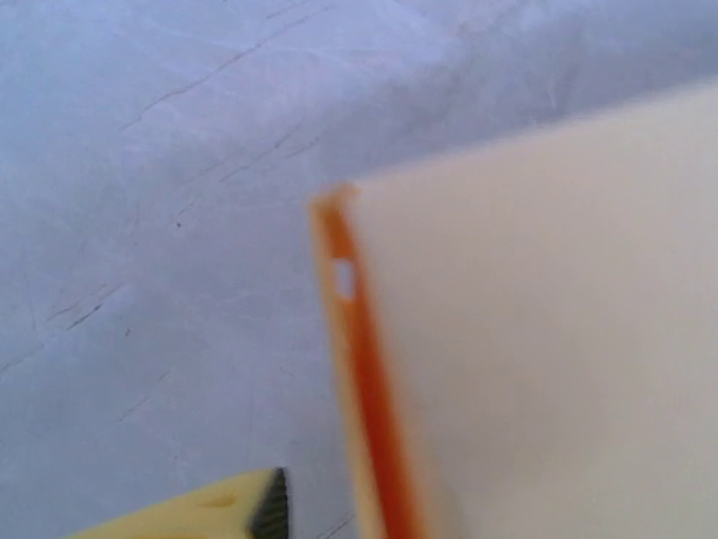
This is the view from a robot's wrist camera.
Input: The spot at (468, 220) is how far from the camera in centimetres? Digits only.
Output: 14.7
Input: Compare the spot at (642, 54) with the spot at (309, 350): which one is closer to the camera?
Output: spot at (309, 350)
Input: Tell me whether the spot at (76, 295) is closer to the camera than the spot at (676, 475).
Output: no
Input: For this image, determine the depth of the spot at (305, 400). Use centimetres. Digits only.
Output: 14.1
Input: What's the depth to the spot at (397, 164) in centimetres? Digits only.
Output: 16.0
